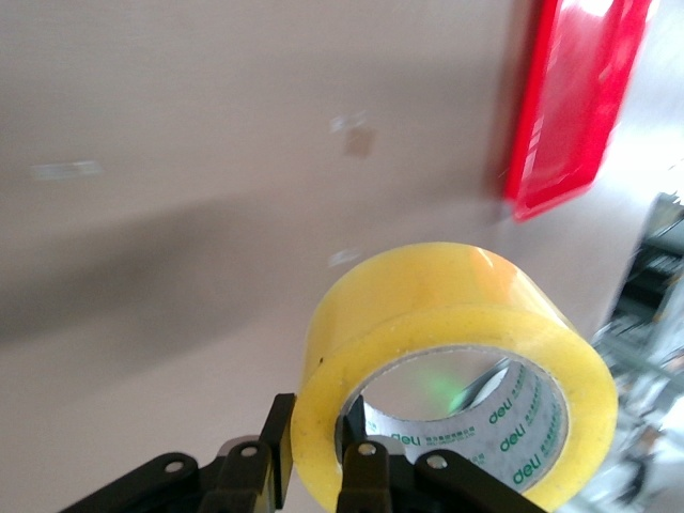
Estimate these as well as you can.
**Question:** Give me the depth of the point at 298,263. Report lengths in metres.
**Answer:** 0.381 m.

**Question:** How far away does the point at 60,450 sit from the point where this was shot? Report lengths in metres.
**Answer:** 0.303 m.

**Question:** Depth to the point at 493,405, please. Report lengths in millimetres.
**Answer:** 189 mm.

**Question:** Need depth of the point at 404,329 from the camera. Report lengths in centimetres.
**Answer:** 12.4 cm.

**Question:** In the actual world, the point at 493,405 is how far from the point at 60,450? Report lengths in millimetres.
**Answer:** 310 mm.

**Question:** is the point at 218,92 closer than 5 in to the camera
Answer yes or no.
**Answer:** No.

